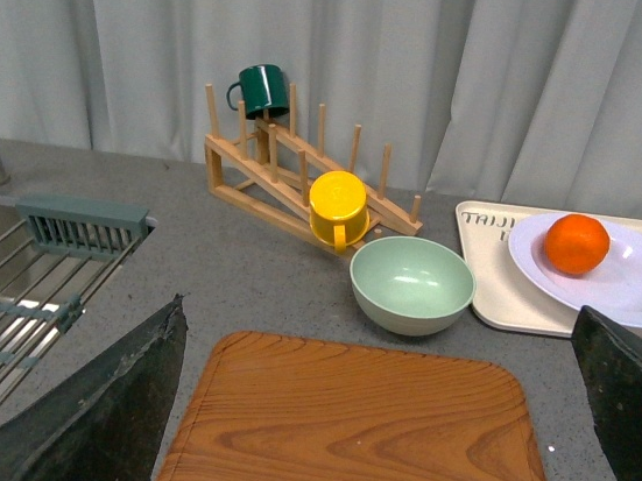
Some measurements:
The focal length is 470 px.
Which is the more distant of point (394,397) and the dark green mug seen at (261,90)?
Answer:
I'd go with the dark green mug seen at (261,90).
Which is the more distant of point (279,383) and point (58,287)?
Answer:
I'd go with point (58,287).
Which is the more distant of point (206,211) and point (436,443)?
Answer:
I'd go with point (206,211).
